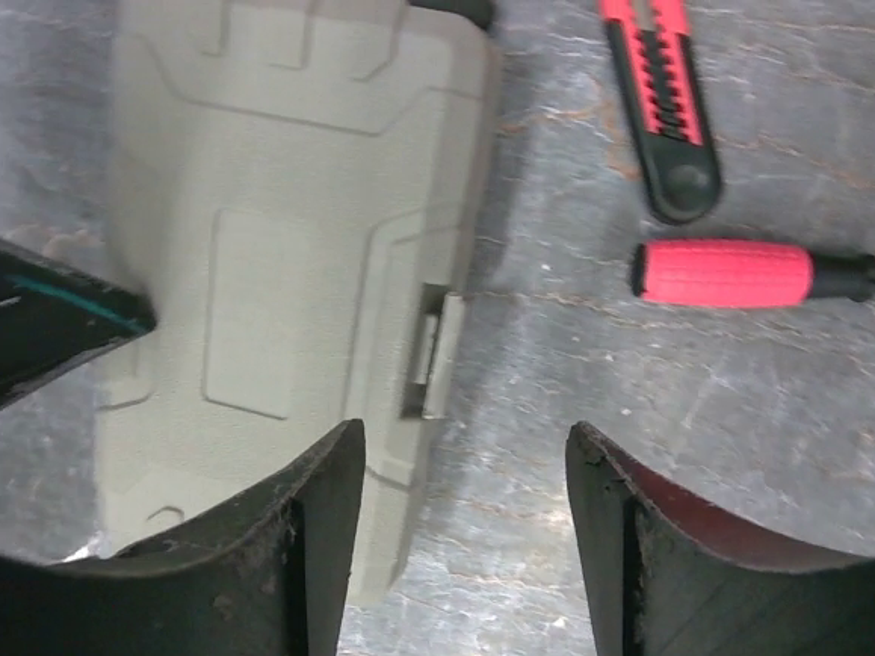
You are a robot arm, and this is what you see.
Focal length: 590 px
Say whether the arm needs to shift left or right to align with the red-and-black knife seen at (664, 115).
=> right
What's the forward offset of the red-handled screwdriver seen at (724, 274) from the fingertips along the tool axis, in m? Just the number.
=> 0.062
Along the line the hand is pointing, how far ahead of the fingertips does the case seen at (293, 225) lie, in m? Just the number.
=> 0.068
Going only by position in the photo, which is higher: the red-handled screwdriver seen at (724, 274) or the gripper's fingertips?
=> the red-handled screwdriver seen at (724, 274)
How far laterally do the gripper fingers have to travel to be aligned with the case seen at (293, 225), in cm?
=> left 5.2
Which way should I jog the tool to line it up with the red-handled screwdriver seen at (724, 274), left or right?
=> right
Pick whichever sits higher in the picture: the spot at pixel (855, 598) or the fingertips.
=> the fingertips
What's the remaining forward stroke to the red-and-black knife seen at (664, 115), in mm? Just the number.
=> 100
